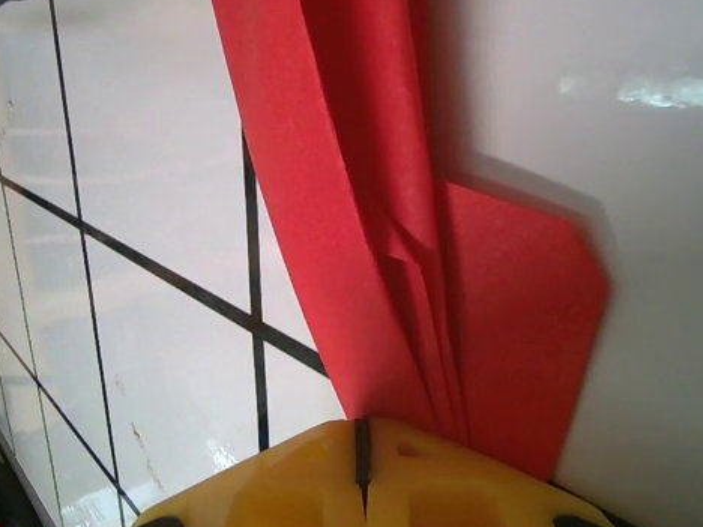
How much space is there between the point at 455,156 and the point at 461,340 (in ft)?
0.08

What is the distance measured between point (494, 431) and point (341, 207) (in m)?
0.04

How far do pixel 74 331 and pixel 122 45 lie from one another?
0.12 m

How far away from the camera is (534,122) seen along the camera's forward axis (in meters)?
0.06

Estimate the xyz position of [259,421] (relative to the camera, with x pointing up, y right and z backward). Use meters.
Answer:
(-0.033, -0.020, -0.127)

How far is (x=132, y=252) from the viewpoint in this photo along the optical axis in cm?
16.0

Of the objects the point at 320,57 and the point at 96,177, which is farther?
the point at 96,177

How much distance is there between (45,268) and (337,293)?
186 mm

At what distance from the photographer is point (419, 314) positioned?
7.9cm

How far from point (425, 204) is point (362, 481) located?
0.112ft

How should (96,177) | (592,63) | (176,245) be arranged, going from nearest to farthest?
1. (592,63)
2. (176,245)
3. (96,177)

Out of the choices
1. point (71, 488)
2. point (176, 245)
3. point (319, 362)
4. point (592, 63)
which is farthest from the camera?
point (71, 488)

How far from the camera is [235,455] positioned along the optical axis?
5.53 inches

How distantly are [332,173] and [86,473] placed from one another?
0.757 ft

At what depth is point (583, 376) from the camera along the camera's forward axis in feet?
0.22

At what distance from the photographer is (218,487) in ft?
0.23

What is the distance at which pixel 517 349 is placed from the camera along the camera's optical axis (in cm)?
7.1

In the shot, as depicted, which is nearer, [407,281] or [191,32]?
[407,281]

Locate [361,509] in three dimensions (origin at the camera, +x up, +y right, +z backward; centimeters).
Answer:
(-2.7, 0.1, -6.6)

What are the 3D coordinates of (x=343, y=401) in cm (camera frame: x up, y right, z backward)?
(-2.2, -0.1, -9.6)

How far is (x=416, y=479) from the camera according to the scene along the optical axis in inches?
2.83

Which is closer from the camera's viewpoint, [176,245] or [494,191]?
[494,191]

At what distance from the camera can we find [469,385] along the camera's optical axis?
3.07 inches
